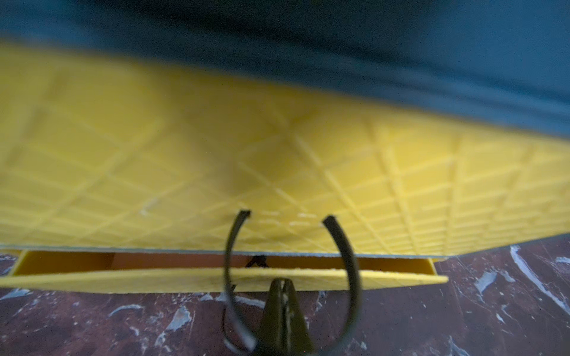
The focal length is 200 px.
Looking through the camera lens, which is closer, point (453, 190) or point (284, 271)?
point (453, 190)

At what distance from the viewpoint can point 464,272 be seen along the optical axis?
184 mm

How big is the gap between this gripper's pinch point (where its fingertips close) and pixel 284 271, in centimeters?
1.5

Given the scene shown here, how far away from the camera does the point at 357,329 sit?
144 mm

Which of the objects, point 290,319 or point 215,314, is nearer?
point 290,319

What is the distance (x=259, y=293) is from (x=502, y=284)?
0.23 m

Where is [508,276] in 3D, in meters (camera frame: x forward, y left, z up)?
(0.192, -0.219, -0.091)

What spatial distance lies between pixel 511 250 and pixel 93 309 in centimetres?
36.5

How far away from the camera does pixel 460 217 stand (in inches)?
2.41

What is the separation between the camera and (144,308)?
12.6cm

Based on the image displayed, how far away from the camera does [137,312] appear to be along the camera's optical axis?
0.12 meters

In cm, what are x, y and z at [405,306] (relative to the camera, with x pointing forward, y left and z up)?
(15.9, -10.0, -9.7)

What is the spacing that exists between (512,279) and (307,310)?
0.684 ft

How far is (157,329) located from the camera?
0.12 meters

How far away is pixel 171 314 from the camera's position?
127 mm

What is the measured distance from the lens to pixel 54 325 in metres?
0.12

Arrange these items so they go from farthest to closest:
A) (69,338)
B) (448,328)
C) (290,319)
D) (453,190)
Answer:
(448,328), (69,338), (290,319), (453,190)

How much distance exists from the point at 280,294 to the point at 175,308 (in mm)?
90

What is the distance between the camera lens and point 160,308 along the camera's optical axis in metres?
0.13

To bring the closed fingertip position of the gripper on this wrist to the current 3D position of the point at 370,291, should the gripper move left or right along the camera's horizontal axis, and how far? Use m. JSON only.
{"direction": "right", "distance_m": 0.071}

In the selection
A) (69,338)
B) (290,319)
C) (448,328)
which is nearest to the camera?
(290,319)

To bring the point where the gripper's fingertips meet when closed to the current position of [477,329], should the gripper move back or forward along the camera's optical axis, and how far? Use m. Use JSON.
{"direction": "forward", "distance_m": 0.067}

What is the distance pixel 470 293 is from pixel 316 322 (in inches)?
5.72

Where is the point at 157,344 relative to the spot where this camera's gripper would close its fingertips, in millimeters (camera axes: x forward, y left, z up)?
(24, 74, -44)

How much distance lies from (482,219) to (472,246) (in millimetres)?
34

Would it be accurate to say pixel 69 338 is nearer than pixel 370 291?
Yes

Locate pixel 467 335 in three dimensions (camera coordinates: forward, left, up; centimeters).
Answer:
(15.8, -14.8, -11.8)
